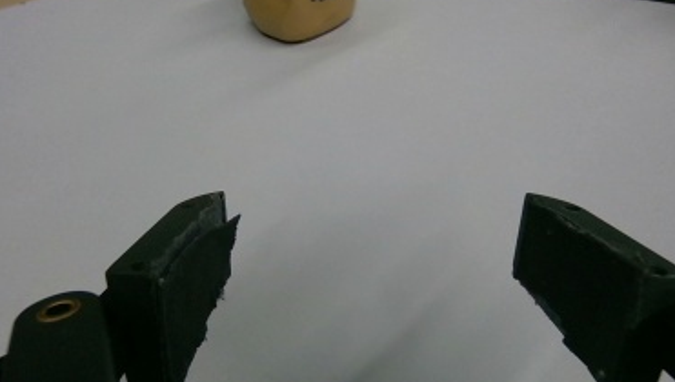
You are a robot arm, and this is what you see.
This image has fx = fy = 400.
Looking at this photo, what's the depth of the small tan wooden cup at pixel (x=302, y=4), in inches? 10 in.
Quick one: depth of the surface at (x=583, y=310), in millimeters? 78 mm.
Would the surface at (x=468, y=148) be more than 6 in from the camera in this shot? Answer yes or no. Yes.
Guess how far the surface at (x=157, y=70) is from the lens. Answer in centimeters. 27 cm.
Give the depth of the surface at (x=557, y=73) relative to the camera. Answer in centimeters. 27 cm.
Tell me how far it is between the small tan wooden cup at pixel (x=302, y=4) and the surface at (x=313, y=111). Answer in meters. 0.08 m.
